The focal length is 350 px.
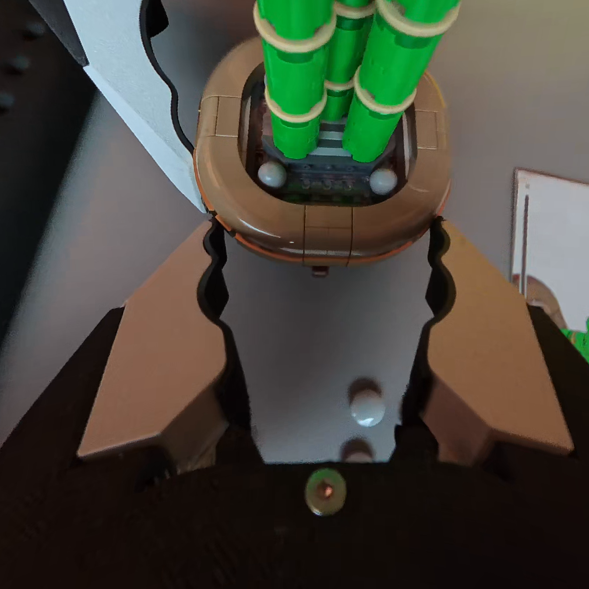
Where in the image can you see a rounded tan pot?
(321, 235)

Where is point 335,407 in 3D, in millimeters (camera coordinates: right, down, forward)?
(21, 52, 178)

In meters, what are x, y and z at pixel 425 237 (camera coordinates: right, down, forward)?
(0.073, -0.033, 0.185)

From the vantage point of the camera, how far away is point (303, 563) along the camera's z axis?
0.049 meters

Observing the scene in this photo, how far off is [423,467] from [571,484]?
0.024m

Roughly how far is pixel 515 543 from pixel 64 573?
5.6cm

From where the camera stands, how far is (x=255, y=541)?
0.051 m

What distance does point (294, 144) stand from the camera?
0.110 m

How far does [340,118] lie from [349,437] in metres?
0.142

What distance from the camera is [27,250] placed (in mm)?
180

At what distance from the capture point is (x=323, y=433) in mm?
177

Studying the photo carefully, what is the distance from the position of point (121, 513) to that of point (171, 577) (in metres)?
0.011

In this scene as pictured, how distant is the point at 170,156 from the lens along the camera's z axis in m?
0.134

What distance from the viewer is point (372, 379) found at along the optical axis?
17.9 cm

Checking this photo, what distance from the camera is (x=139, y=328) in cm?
8.9
